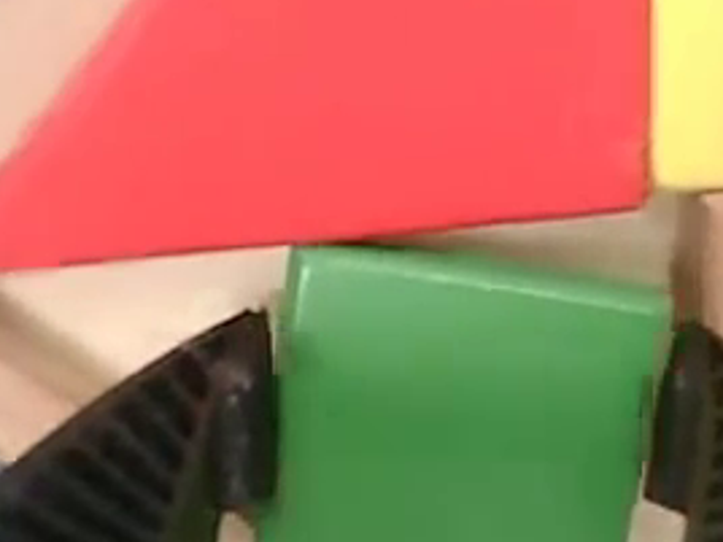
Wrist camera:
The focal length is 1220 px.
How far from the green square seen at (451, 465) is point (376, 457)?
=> 8 millimeters
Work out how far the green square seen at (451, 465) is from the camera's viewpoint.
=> 133 millimeters
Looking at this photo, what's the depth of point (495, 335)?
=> 128 millimeters
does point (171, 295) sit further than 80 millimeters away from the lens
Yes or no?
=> yes
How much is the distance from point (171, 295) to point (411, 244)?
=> 27 millimeters
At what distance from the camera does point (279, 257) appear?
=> 135 millimeters
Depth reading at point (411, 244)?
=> 133 millimeters
